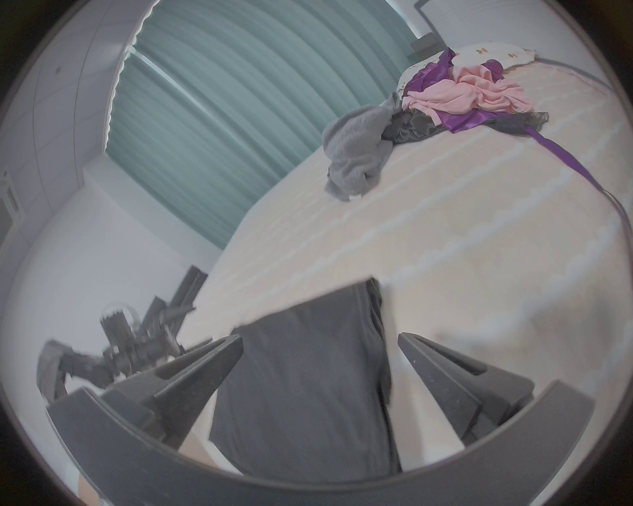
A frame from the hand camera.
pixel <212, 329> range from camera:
43.5 centimeters
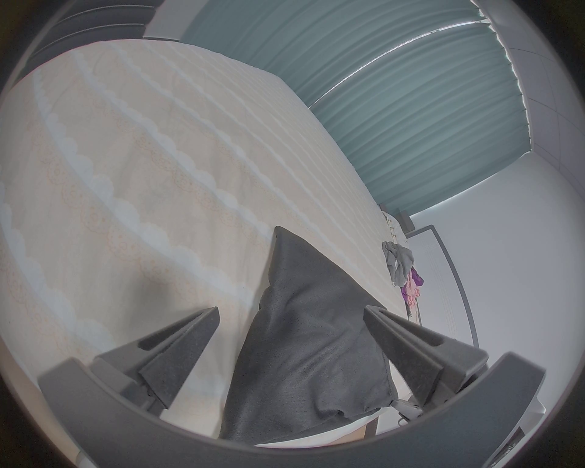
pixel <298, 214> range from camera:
23.4 centimeters
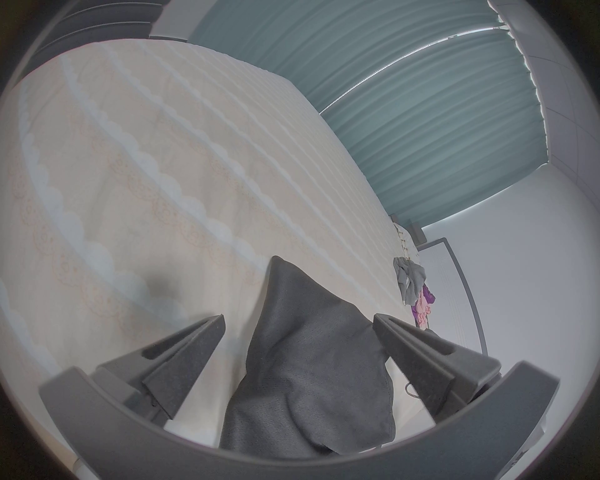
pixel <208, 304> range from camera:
9.8 centimeters
